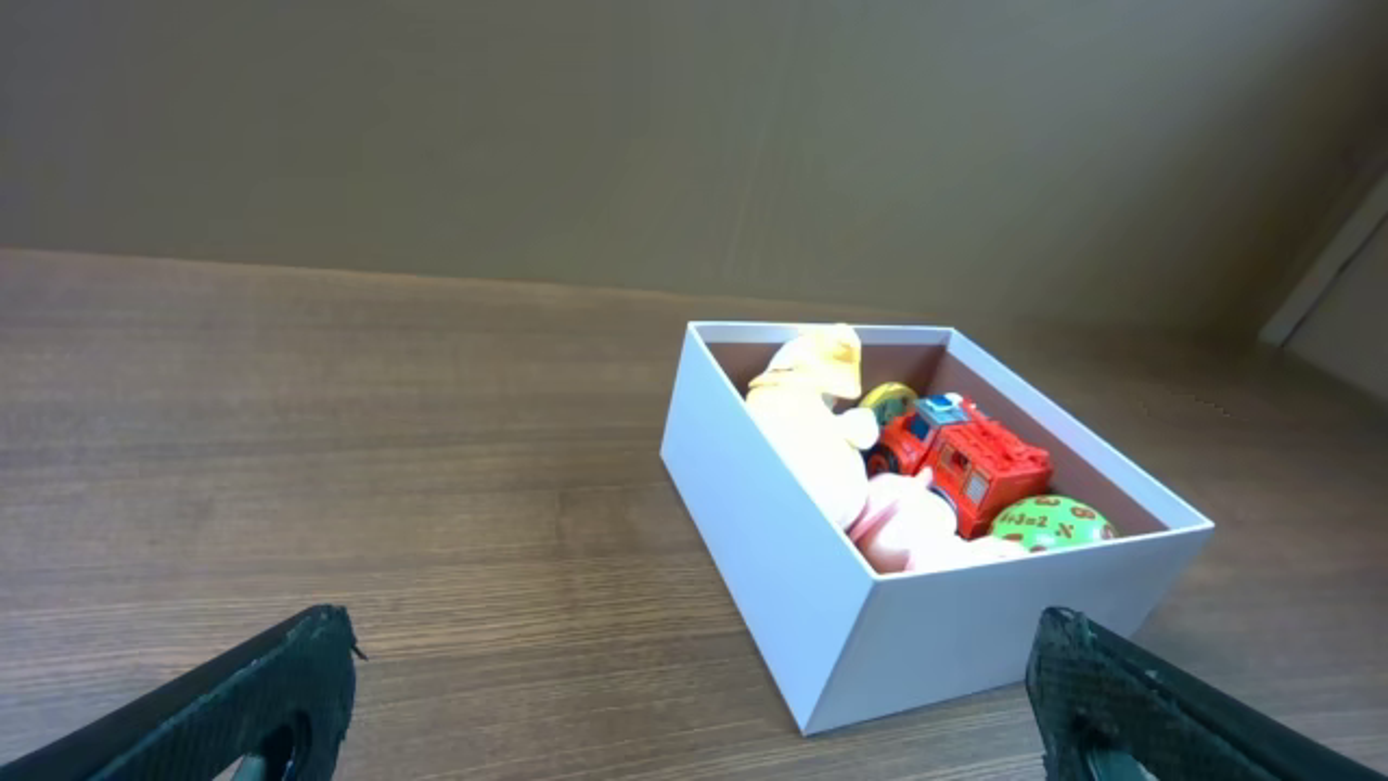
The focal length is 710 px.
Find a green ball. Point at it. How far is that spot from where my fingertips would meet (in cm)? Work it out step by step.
Where the fingertips would meet: pixel (689, 641), depth ≈ 9.5 cm
Green ball: pixel (1048, 521), depth ≈ 33.4 cm
Ahead = object depth - fingertip depth = 33.4 - 9.5 = 23.9 cm
Right of the fingertips ≈ 16.9 cm
Down from the fingertips ≈ 2.8 cm
Distance = √(ahead² + right² + down²) = √(23.9² + 16.9² + 2.8²) = 29.4 cm
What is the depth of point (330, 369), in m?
0.44
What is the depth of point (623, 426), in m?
0.45
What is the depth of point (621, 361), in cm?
52.6
